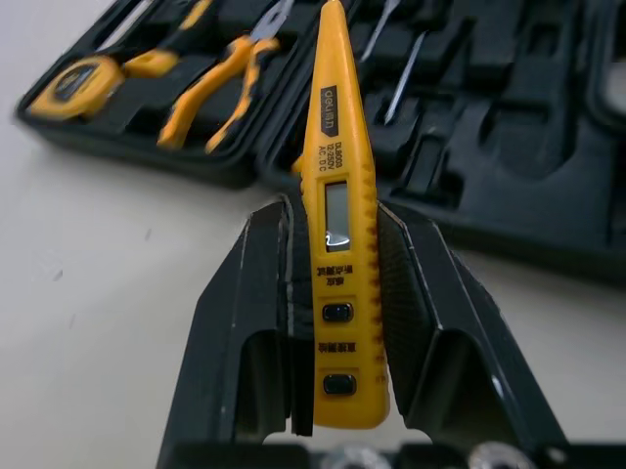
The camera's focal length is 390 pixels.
<question>the depth at the surface at [328, 296]?</question>
<answer>Approximately 7.5cm.</answer>
<question>the depth at the surface at [301, 431]?</question>
<answer>Approximately 6.9cm.</answer>
<question>the depth at the surface at [284, 293]?</question>
<answer>Approximately 6.2cm.</answer>
<question>the depth at the surface at [297, 287]?</question>
<answer>Approximately 6.6cm.</answer>
<question>the depth at the surface at [344, 405]?</question>
<answer>Approximately 7.3cm.</answer>
<question>the depth at the surface at [491, 150]?</question>
<answer>Approximately 18.5cm.</answer>
<question>How distant is the surface at [297, 287] from the surface at [284, 293]?</question>
<answer>0.4cm or so.</answer>
